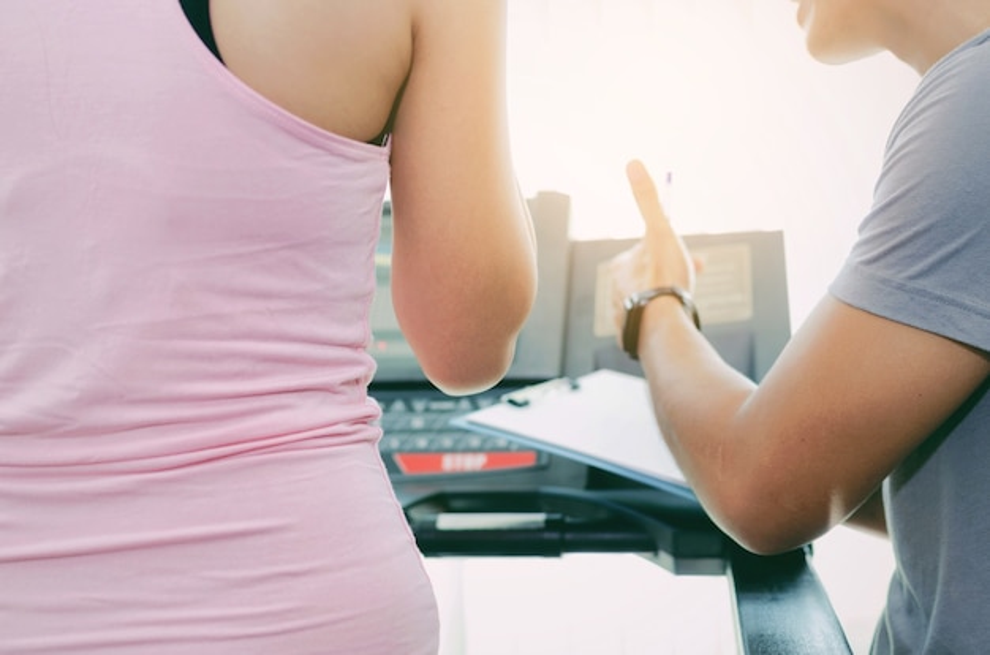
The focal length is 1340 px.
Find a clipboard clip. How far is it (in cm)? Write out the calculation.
Position in the image: (538, 391)
Opposite edges: (498, 399), (578, 382)
Span in the image = sqrt((578 - 498)^2 + (399 - 382)^2) = 82 px
True span ≈ 7.4 cm
Depth = focal length * true span / span in the image = 1340 * 7.4 / 82 = 120.9 cm
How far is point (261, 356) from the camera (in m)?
0.773
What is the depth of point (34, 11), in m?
0.737
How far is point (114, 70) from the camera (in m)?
0.736
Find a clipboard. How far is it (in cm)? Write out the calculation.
Position in the image: (587, 426)
Opposite edges: (454, 420), (679, 467)
Span in the image = sqrt((679 - 454)^2 + (467 - 420)^2) = 230 px
True span ≈ 19.6 cm
Depth = focal length * true span / span in the image = 1340 * 19.6 / 230 = 114.2 cm
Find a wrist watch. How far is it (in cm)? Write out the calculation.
Position in the image: (641, 304)
Opposite edges: (622, 333), (687, 291)
Span in the image = sqrt((687 - 622)^2 + (333 - 291)^2) = 77 px
True span ≈ 6.3 cm
Depth = focal length * true span / span in the image = 1340 * 6.3 / 77 = 109.6 cm
